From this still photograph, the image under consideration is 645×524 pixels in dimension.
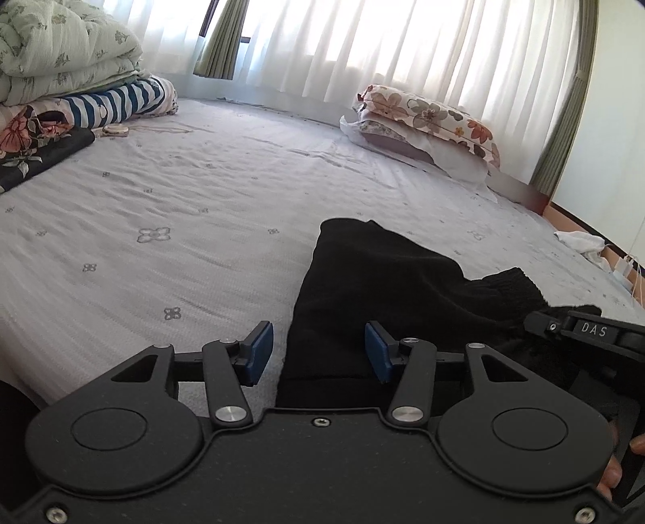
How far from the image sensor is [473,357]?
0.08 metres

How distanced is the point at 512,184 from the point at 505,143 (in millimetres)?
275

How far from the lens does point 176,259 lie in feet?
0.74

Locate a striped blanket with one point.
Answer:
(121, 102)

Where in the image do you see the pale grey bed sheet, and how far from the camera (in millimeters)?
[169, 226], 265 millimeters

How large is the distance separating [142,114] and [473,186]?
4.455ft

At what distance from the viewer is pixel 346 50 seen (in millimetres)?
1448

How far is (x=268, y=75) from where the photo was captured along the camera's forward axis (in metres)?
1.55

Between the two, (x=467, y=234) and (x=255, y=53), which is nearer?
(x=467, y=234)

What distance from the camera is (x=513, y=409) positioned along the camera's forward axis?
0.05m

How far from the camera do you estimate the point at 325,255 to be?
218 millimetres

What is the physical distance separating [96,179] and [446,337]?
0.42 meters

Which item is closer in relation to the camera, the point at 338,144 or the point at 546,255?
the point at 546,255

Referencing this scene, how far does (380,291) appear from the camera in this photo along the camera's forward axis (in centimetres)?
19.2

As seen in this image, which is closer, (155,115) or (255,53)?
(155,115)

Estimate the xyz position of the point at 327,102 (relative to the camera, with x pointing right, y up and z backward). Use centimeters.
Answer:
(2.5, 87.4, -160.8)

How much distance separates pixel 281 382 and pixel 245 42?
192.7cm

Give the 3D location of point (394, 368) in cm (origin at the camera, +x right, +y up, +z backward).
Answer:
(2.5, -4.1, -9.9)

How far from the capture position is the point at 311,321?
0.17 meters
